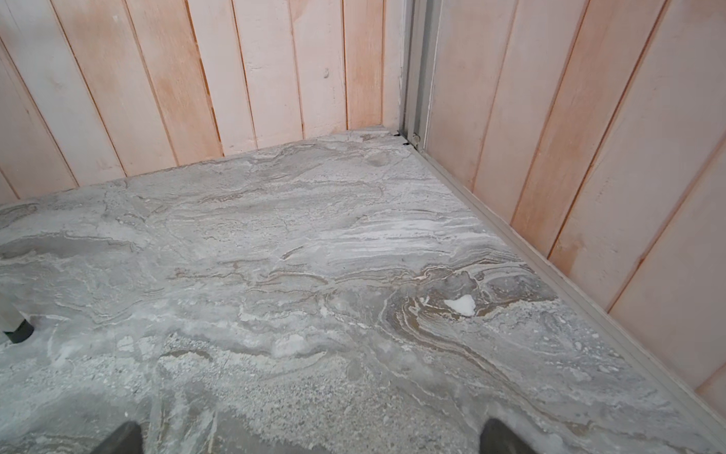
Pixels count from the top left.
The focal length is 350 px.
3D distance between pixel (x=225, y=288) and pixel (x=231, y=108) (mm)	273
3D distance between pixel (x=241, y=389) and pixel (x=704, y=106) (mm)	330
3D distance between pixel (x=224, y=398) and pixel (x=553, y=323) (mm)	228
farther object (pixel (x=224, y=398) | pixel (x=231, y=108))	pixel (x=231, y=108)
